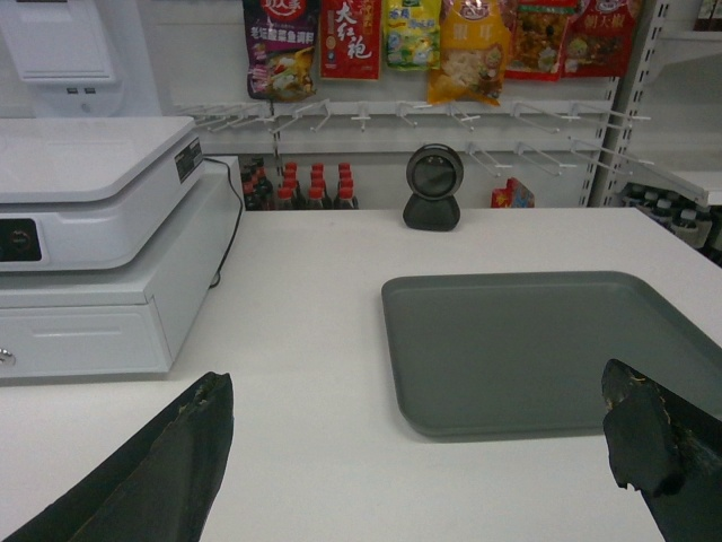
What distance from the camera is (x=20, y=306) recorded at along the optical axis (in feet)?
1.290

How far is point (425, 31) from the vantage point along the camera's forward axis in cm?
104.0

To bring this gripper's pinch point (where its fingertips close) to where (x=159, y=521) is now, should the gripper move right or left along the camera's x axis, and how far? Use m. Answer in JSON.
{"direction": "left", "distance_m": 0.044}

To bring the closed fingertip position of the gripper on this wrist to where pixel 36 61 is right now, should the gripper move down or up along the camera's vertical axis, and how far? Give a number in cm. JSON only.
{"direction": "up", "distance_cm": 30.8}

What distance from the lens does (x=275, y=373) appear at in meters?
0.460

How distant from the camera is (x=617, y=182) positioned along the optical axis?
1283 mm

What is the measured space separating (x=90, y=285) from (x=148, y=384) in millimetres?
113

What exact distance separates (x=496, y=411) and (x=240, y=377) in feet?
0.818

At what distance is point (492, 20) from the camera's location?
102.7 cm

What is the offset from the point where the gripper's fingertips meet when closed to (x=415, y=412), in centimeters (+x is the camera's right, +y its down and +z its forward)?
(3.1, 9.8, 30.9)

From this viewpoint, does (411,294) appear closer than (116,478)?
No

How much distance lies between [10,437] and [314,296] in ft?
1.077

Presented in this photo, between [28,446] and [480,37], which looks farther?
[480,37]

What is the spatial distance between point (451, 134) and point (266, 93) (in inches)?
19.06

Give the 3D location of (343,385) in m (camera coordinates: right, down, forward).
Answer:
(-0.028, 0.104, 0.445)

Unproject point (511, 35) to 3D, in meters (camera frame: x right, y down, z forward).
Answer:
(0.324, -0.570, 1.051)

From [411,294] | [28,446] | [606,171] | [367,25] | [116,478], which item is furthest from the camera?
[606,171]

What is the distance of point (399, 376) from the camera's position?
0.446 metres

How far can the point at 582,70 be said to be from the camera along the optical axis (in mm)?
1109

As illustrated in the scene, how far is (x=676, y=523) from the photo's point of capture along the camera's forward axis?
0.265ft

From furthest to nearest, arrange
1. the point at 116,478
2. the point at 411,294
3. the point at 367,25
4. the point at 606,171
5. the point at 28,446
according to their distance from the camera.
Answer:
the point at 606,171, the point at 367,25, the point at 411,294, the point at 28,446, the point at 116,478

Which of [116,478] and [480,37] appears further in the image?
[480,37]

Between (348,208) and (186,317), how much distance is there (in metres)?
0.574

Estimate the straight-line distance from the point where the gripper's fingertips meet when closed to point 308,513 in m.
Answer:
0.281

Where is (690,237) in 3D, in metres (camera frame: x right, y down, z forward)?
(0.777, -0.103, 1.099)

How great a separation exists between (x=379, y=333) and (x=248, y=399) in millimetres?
162

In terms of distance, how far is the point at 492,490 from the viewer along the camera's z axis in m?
0.346
